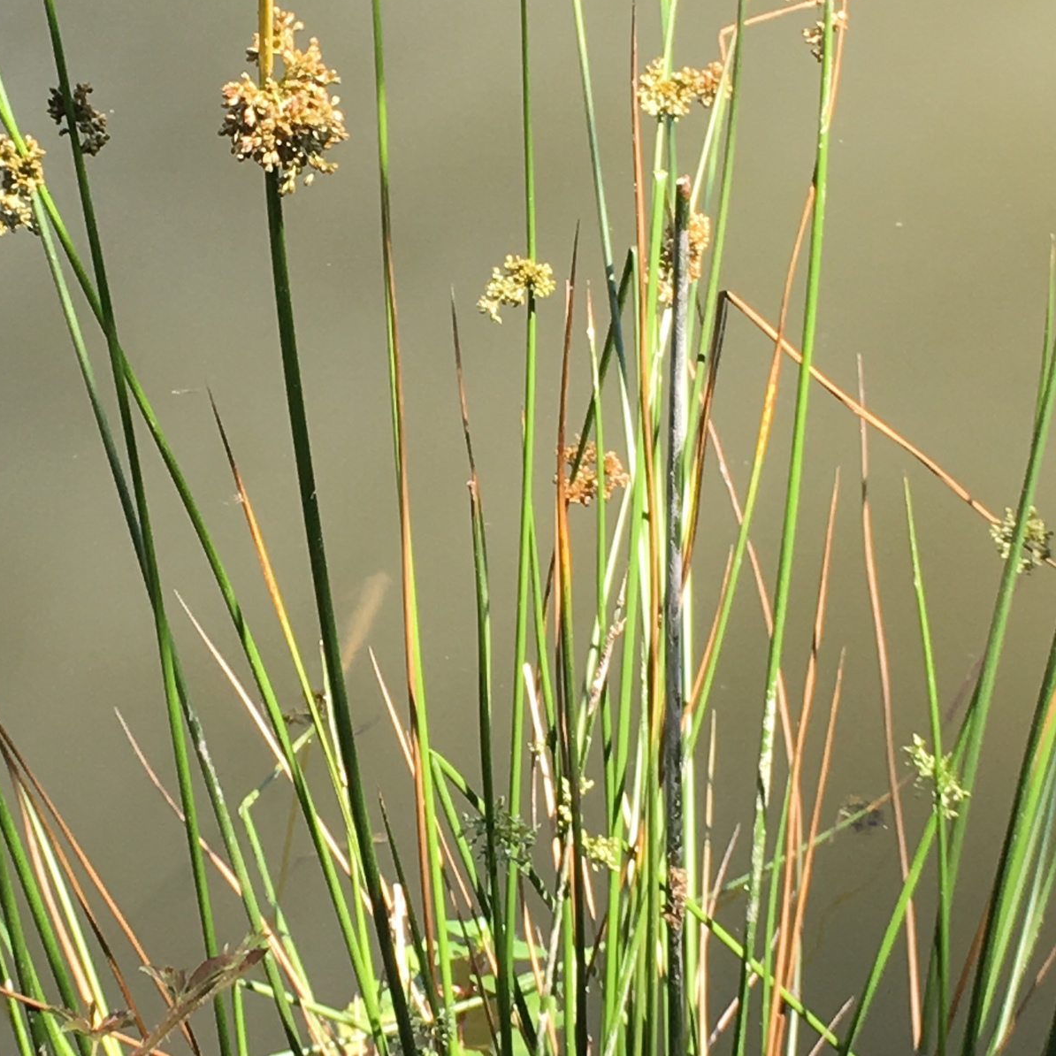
> What's the real length of the plant clump @ (285, 110), longest dimension? Reply in plain English.
Best guess, 44 millimeters.
> Let me know whether the plant clump @ (285, 110) exceeds 43 millimeters in width.
No.
> Need depth of the plant clump @ (285, 110) from the camera. Reply in plain English.
Roughly 438 millimeters from the viewpoint.
